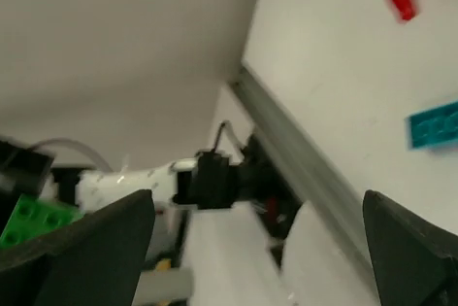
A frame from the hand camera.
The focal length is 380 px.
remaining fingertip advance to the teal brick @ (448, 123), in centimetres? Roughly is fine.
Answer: approx. 13 centimetres
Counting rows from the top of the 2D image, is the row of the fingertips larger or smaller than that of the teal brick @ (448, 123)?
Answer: larger
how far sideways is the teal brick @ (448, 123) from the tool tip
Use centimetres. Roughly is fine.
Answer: right 15 centimetres
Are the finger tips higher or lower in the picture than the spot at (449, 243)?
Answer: higher
